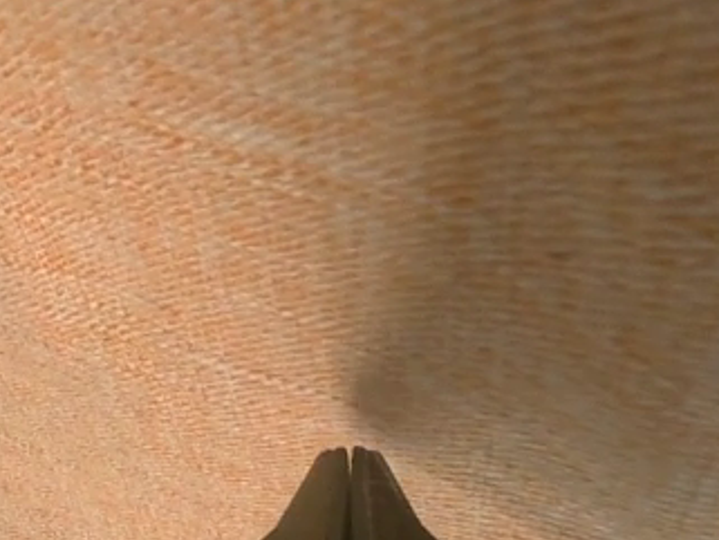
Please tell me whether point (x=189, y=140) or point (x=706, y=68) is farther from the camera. point (x=189, y=140)
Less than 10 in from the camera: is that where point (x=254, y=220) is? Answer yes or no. yes
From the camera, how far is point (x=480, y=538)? 6.6 in
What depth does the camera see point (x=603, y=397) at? 5.1 in
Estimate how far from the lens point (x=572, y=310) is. 4.7 in
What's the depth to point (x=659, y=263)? 4.3 in
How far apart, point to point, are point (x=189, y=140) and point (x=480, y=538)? 3.7 in
